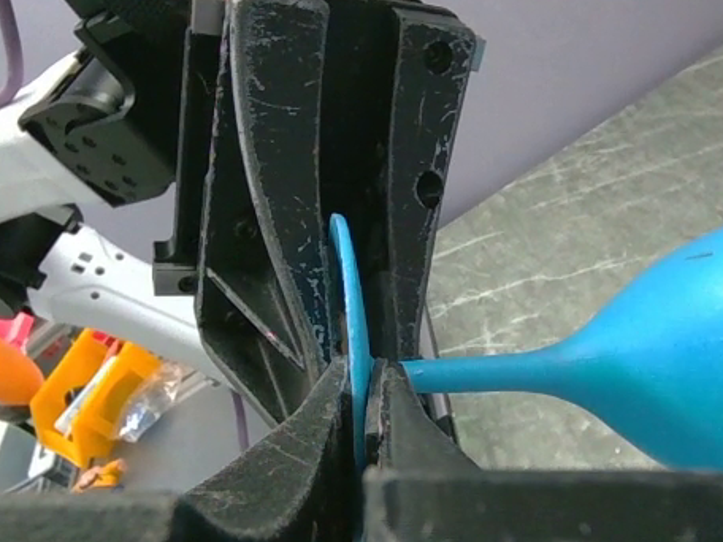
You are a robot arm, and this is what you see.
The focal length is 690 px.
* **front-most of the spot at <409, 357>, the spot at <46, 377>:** the spot at <409, 357>
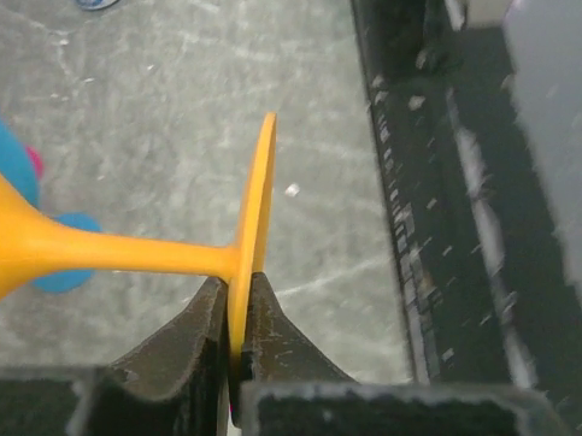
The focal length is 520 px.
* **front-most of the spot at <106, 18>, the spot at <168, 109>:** the spot at <168, 109>
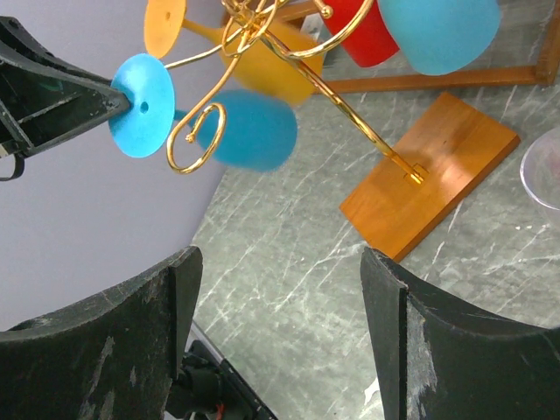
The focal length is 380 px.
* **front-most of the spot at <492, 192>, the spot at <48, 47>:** the spot at <492, 192>
